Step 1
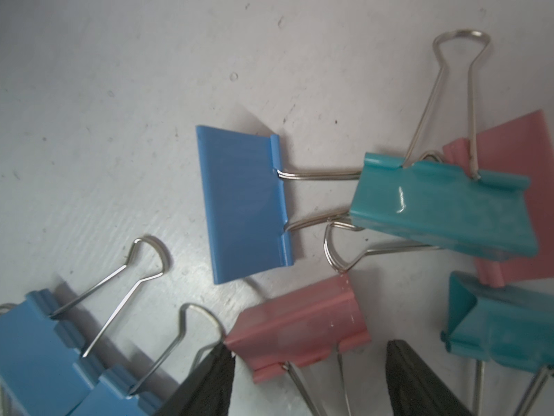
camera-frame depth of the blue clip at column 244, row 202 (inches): 3
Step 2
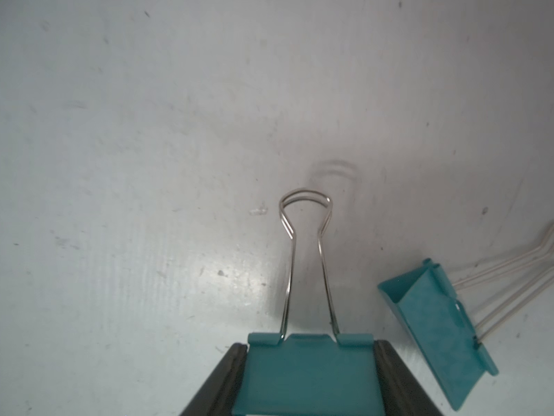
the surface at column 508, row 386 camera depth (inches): 4
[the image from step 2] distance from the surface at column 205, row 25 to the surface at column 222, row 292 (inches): 4
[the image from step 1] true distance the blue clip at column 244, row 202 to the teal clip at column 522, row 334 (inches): 4
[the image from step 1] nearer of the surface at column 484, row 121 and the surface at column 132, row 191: surface at column 484, row 121
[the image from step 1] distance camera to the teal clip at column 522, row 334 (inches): 3
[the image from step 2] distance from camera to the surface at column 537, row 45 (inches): 3
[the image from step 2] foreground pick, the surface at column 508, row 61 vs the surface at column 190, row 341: surface at column 508, row 61
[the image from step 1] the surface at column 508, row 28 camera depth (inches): 3
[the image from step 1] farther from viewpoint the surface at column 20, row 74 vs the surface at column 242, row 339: surface at column 20, row 74
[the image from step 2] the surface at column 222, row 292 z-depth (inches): 4
